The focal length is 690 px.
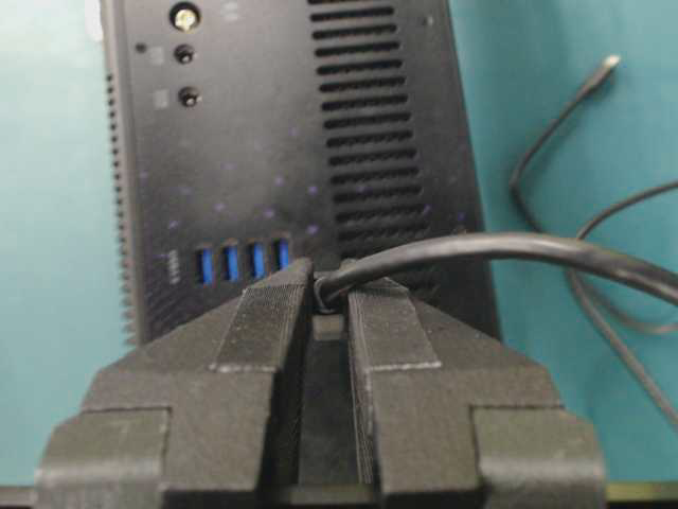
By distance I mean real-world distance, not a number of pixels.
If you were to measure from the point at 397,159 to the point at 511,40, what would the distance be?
0.247 metres

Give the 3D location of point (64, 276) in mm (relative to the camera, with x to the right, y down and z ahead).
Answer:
(-156, 6, 396)

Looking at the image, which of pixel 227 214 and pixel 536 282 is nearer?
pixel 227 214

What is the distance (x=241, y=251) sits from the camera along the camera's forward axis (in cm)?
22.4

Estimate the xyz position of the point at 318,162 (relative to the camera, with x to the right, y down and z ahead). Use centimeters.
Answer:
(-0.6, -3.4, 23.0)

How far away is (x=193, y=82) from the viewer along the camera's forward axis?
0.231 metres

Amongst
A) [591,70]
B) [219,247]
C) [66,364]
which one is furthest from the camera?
[591,70]

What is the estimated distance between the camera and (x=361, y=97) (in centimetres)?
23.5

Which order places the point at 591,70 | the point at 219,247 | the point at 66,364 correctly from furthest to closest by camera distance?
1. the point at 591,70
2. the point at 66,364
3. the point at 219,247

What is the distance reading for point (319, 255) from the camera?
226mm

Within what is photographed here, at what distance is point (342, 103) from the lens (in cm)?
23.5

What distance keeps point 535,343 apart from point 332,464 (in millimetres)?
236

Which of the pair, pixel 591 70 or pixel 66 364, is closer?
pixel 66 364

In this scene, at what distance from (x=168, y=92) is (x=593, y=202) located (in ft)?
0.976

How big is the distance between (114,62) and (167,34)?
2.0cm

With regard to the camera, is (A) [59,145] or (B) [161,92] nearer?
(B) [161,92]

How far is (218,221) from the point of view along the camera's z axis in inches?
8.86

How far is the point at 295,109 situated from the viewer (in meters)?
0.232

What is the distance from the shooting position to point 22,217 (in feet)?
1.303

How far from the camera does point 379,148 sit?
23.3 cm

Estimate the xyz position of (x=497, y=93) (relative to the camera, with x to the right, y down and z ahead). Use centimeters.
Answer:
(10.2, -10.8, 43.2)

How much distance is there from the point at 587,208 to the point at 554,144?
0.045 m

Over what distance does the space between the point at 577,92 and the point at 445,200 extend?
251 millimetres
